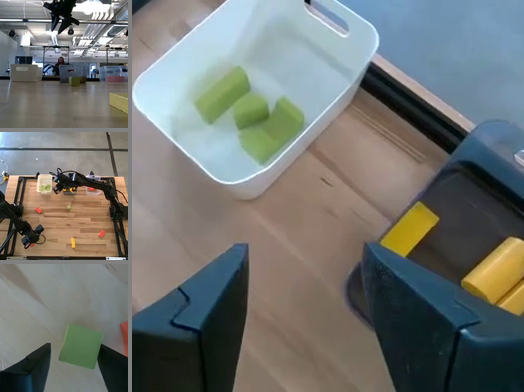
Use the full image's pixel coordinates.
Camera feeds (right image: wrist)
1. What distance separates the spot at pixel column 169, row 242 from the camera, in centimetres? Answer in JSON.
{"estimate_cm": 33.0}
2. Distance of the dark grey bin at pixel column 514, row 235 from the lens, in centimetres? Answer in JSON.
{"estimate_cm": 35.9}
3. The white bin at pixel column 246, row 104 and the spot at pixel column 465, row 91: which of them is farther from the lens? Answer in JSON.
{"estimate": "spot at pixel column 465, row 91"}
